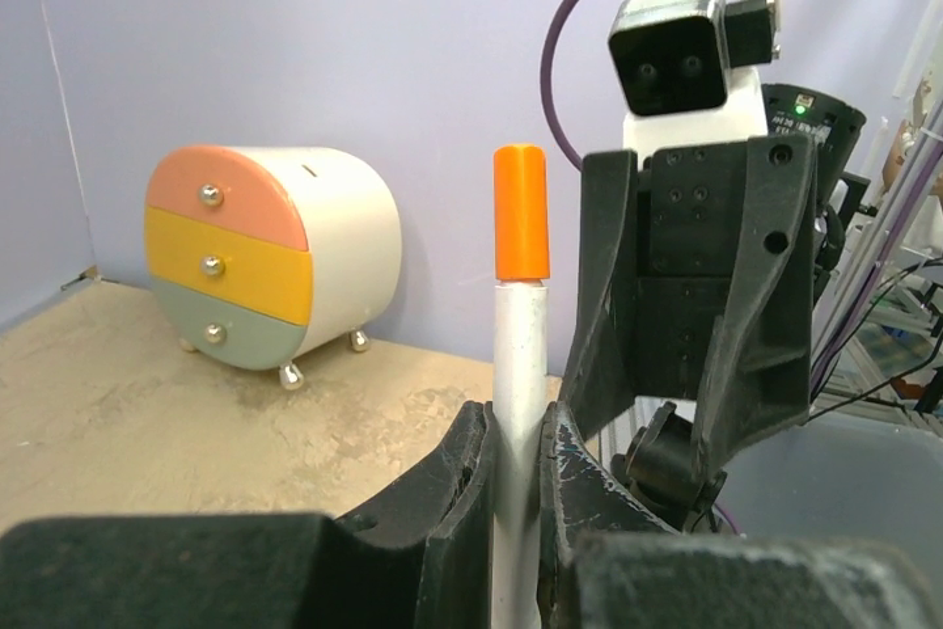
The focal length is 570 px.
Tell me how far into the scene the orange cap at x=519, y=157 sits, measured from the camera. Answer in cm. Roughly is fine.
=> 13 cm.
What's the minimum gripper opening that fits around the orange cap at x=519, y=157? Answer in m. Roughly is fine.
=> 0.01 m.
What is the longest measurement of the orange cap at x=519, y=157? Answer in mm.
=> 30 mm.
